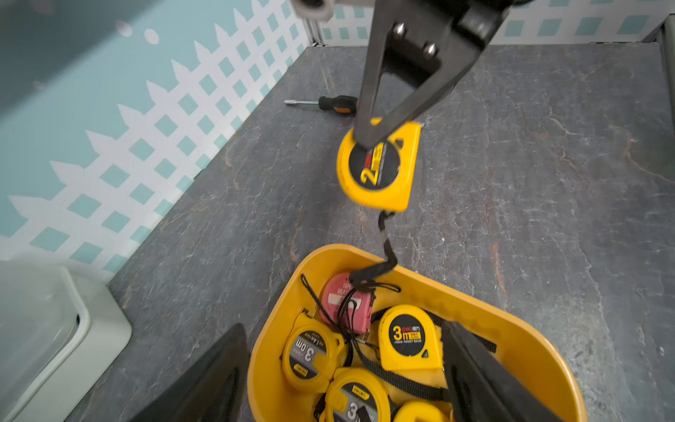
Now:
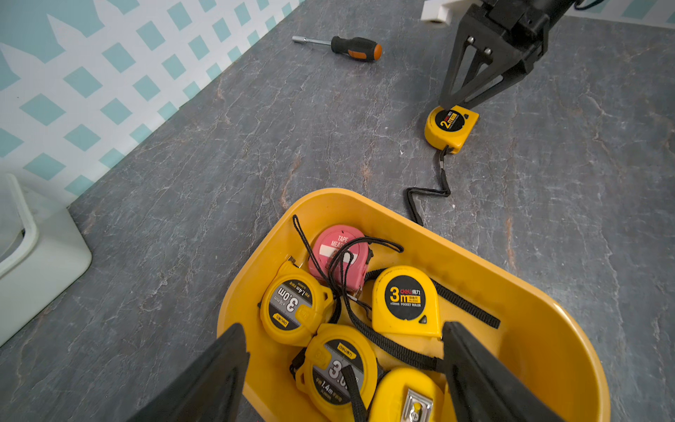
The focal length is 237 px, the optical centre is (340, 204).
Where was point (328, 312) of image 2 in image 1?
[342, 356]
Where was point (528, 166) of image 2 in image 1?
[505, 192]
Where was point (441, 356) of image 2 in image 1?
[445, 383]
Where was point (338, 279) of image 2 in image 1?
[346, 325]
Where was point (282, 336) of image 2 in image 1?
[303, 385]
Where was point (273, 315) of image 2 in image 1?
[294, 367]
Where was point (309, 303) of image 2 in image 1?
[323, 351]
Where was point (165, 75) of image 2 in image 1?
[180, 154]
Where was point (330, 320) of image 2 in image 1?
[345, 363]
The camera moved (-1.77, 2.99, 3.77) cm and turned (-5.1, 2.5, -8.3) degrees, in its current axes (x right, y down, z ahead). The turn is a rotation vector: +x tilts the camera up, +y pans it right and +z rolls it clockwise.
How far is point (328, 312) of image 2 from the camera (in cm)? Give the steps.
Same point in image 1: (342, 356)
Lens distortion: small, but non-square pixels can throw off triangulation
Depth ≈ 21.5 cm
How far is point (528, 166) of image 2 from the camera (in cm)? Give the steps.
Same point in image 1: (505, 192)
Lens distortion: small
Corrected for the turn = (505, 192) rotated by (5.1, -2.5, 8.3) degrees = (492, 194)
Disparity in x = 492 − 528 = -36 px
Pixels from centre = 492 − 340 = 152 px
Depth = (focal length × move right − pixels from centre × move ahead) ÷ disparity = (237 × (-1.77) − 152 × 3.77) ÷ (-36) = (-419.49 − 573.04) ÷ (-36) = -992.53 ÷ (-36) = 27.6 cm
